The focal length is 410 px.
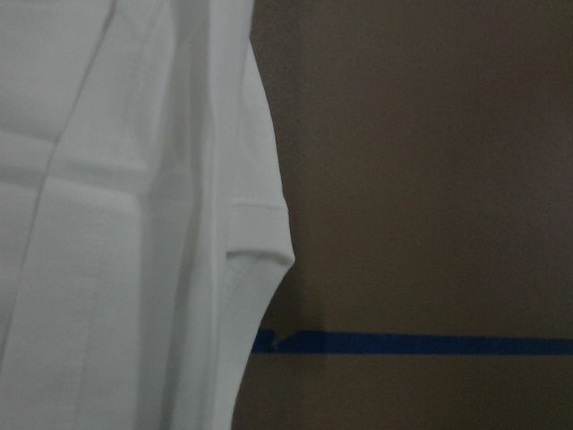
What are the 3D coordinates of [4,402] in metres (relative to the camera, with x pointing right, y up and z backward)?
(-0.090, -0.060, -0.130)

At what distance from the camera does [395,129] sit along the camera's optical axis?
0.23 meters

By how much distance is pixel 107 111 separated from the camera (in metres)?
0.16

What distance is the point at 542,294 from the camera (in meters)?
0.26

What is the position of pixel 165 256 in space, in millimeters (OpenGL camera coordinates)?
(-47, -17, -160)

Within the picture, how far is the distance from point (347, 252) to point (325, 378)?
5.9 centimetres

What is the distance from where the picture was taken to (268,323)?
17.8 cm

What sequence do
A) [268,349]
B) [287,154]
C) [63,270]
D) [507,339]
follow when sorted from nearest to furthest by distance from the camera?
[63,270] < [268,349] < [287,154] < [507,339]

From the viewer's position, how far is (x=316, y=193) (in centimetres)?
20.0

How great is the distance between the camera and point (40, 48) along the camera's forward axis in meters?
0.15

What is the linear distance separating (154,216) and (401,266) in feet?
0.41

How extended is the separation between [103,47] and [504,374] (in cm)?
26.4

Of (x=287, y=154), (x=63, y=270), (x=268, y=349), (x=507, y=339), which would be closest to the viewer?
(x=63, y=270)

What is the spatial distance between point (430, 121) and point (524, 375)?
0.16m

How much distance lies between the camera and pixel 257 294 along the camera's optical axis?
176mm

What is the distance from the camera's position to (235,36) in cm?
19.3

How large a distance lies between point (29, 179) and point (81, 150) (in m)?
0.02

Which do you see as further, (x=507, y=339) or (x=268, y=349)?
(x=507, y=339)

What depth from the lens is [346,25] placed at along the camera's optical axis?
0.740 feet

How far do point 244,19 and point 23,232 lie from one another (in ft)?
0.44

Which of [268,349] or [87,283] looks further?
[268,349]

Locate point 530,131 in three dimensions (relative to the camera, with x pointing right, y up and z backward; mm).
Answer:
(169, 57, -287)

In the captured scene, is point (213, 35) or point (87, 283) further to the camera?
point (213, 35)
